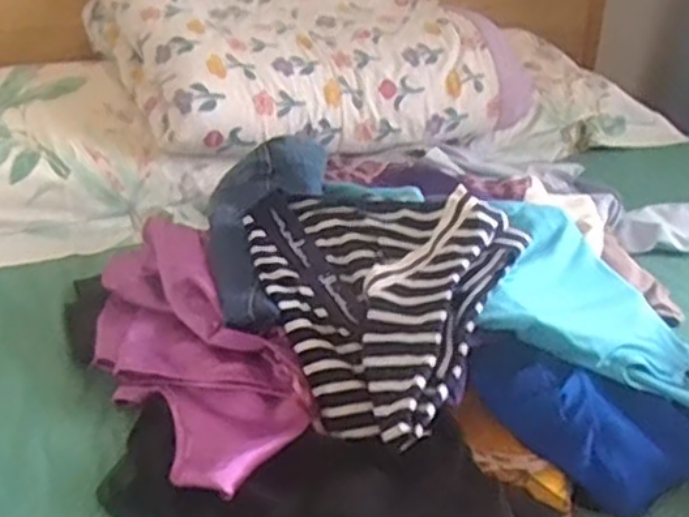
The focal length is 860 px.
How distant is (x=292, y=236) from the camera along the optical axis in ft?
2.688

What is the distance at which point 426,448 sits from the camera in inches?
27.14

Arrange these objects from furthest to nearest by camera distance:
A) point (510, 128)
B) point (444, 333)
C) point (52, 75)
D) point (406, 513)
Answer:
point (510, 128) → point (52, 75) → point (444, 333) → point (406, 513)

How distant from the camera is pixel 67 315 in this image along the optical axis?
0.881 m

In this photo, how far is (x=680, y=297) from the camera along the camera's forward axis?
1045mm

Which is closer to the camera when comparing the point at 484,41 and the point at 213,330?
the point at 213,330

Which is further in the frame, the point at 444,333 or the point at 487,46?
the point at 487,46

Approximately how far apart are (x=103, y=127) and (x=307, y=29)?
12.54 inches

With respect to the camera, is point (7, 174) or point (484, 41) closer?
point (7, 174)

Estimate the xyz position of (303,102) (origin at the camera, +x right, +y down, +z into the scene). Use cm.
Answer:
(-5.4, -20.3, 111.4)

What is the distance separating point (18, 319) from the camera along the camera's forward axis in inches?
34.77

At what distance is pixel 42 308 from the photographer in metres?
0.901

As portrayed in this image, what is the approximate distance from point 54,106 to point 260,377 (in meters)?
0.595

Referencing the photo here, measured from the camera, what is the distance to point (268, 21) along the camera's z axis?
3.934ft

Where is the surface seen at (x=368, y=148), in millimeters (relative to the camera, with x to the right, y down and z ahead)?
(33, -151, 1182)

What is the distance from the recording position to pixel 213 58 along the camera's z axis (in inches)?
42.82

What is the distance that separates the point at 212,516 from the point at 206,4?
2.634 feet

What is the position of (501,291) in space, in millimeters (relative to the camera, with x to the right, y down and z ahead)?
(132, 28, 729)

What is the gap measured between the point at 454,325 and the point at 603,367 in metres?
0.134

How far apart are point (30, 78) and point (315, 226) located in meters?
0.587

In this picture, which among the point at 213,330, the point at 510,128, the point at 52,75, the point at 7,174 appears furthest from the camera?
the point at 510,128

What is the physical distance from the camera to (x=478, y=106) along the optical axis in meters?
1.240

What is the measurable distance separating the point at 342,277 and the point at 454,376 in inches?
6.24
